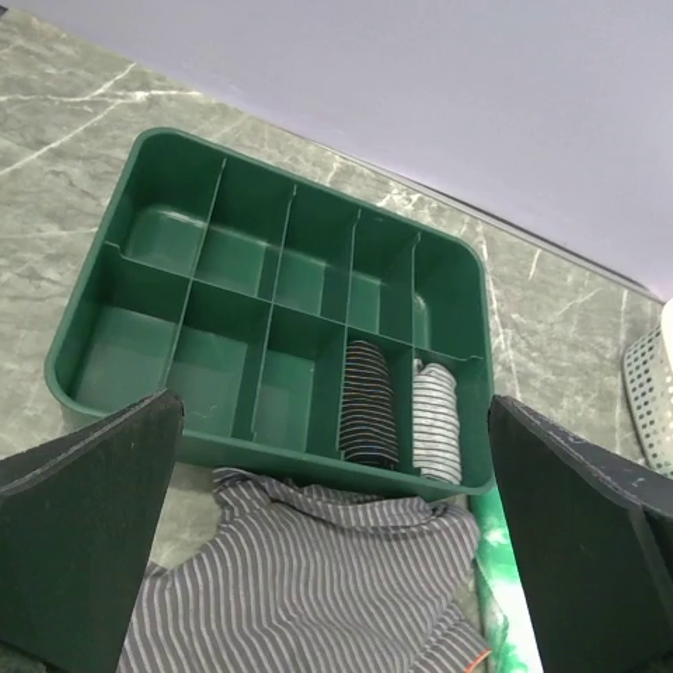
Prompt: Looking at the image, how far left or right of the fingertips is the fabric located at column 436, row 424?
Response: About 67 mm right.

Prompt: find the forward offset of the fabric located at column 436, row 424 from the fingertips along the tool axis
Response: I'd say 139 mm.

